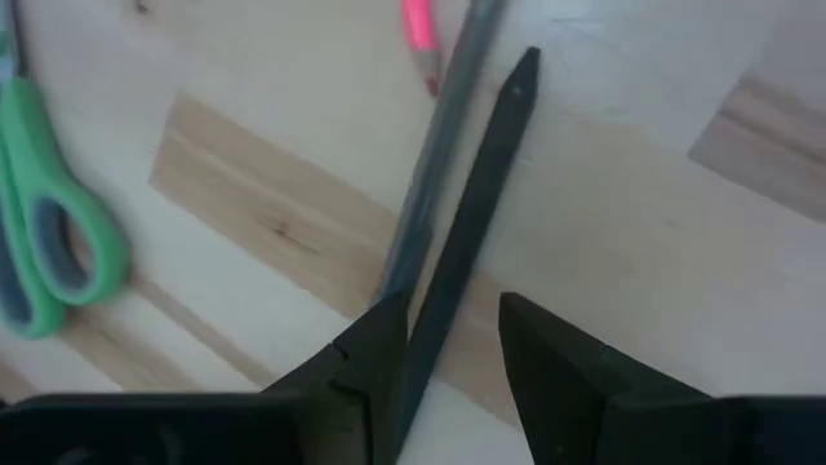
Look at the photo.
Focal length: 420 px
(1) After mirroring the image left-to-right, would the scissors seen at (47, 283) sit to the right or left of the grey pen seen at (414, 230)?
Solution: right
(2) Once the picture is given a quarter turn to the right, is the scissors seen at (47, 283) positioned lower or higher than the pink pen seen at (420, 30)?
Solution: higher
